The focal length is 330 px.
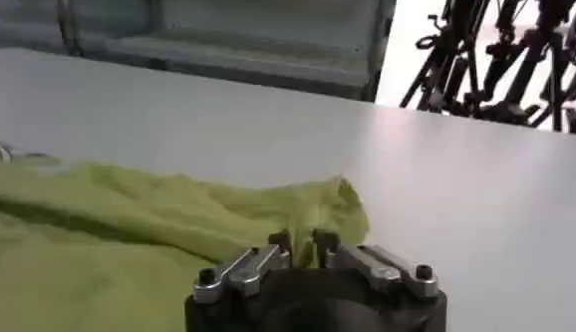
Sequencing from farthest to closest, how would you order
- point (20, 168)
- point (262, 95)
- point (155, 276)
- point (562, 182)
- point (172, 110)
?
point (262, 95)
point (172, 110)
point (562, 182)
point (20, 168)
point (155, 276)

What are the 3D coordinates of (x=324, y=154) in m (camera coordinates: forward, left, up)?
(0.380, -0.042, 0.014)

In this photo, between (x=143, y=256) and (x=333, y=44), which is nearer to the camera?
(x=143, y=256)

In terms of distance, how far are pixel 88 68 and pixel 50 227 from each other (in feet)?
1.528

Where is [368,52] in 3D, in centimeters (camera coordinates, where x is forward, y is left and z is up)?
(129.7, -31.7, 44.7)

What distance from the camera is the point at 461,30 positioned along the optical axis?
101.6 centimetres

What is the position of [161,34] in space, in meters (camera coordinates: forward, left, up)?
(1.317, 0.497, 0.518)

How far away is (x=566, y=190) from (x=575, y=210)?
43 millimetres

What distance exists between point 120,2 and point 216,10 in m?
0.384

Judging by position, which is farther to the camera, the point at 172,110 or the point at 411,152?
the point at 172,110

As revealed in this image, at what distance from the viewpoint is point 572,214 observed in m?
0.309

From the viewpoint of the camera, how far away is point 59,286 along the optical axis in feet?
0.649

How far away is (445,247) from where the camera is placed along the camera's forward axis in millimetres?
254

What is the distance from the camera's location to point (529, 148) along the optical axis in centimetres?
44.9

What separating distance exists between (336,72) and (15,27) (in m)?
1.166

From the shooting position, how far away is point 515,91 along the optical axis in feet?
3.443

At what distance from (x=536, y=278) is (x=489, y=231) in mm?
52

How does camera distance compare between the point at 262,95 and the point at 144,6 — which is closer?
the point at 262,95

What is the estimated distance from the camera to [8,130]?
0.370m

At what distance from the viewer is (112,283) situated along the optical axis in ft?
0.655

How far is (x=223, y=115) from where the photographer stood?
46.0 centimetres

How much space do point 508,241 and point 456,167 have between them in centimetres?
12.7

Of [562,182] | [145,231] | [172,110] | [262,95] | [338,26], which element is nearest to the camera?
[145,231]
